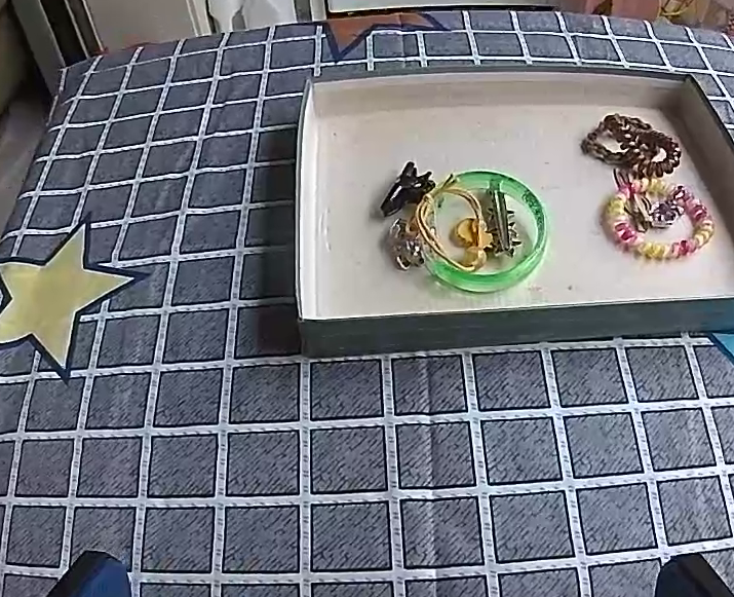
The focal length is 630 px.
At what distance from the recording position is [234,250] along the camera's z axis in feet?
1.263

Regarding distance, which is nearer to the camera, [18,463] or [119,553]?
[119,553]

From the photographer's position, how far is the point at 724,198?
0.381 m

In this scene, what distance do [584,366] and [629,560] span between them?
0.348ft

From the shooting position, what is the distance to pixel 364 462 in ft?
0.987

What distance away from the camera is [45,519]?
29.1cm

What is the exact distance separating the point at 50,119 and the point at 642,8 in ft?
4.074

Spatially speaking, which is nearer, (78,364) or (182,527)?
(182,527)

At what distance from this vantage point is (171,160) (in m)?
0.442

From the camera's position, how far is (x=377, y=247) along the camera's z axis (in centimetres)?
37.4

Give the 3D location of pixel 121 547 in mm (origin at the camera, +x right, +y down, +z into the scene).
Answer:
(-124, 120, 282)

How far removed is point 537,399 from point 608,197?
15.4cm

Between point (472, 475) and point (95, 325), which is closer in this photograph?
point (472, 475)

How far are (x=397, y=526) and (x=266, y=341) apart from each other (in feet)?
0.412

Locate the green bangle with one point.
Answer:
[489,243]

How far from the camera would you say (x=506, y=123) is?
17.04 inches

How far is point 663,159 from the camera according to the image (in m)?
0.385

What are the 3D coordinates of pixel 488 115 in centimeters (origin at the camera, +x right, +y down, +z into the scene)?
(8.6, -13.3, 43.9)
